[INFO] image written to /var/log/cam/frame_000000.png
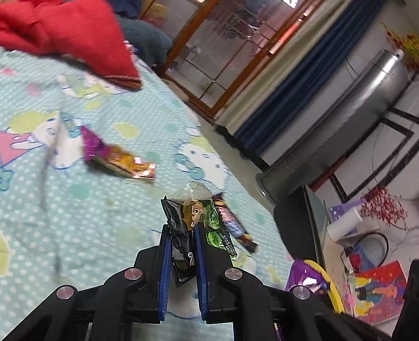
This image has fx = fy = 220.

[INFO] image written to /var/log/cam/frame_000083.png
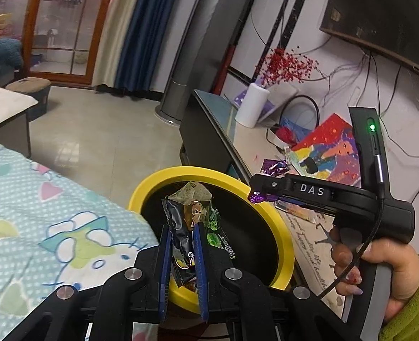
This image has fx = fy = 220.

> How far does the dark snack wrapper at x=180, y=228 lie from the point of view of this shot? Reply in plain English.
Roughly 111 mm from the viewpoint.
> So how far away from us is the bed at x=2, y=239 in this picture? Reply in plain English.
115 mm.
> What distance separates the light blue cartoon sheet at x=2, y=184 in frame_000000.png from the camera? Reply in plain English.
The light blue cartoon sheet at x=2, y=184 in frame_000000.png sits about 95 mm away.
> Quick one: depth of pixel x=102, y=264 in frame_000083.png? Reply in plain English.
The depth is 145 mm.
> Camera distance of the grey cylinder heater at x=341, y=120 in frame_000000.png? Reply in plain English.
It's roughly 1515 mm from the lens.
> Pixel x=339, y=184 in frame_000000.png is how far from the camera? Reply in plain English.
Estimated at 1614 mm.
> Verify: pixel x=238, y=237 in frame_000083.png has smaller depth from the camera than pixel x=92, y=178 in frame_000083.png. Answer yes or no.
yes
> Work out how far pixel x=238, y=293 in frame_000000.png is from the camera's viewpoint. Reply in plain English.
Somewhere near 68 mm.
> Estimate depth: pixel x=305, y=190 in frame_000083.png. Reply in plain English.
That's 169 mm.
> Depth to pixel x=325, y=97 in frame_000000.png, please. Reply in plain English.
Somewhere near 1814 mm.
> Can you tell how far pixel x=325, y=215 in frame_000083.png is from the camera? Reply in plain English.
The camera is 637 mm from pixel x=325, y=215 in frame_000083.png.
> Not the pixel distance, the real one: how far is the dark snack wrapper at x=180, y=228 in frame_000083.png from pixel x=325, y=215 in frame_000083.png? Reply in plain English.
I get 670 mm.
